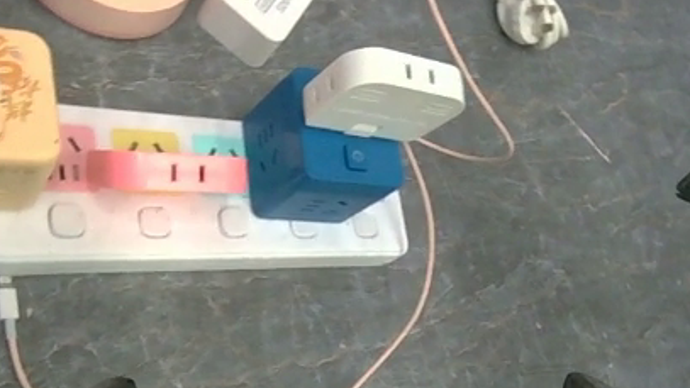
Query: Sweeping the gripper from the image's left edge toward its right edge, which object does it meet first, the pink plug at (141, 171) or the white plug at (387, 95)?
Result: the pink plug
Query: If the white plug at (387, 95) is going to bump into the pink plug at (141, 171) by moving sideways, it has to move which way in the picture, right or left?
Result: left
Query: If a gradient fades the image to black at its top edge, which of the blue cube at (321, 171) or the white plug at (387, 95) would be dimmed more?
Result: the white plug
